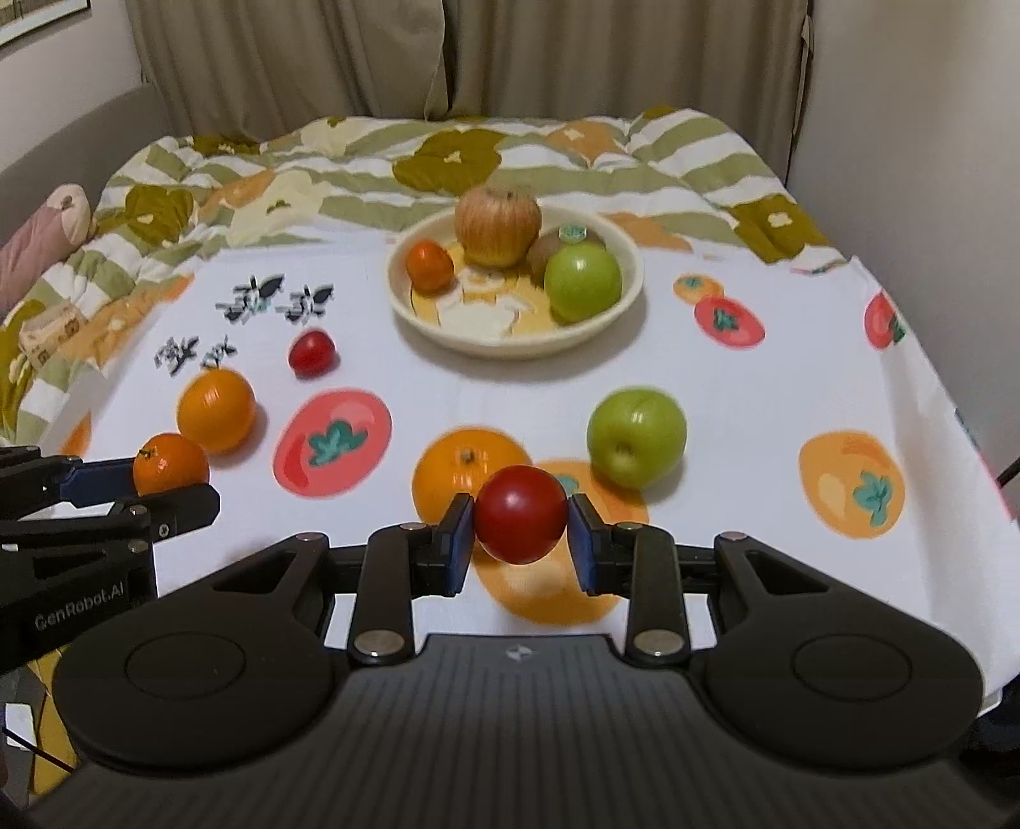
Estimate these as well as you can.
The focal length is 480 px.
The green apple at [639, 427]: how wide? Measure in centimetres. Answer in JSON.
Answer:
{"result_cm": 5.1}
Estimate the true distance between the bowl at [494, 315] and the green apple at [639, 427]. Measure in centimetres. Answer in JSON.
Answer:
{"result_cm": 15.8}
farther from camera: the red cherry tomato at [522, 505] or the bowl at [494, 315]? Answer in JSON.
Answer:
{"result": "bowl"}
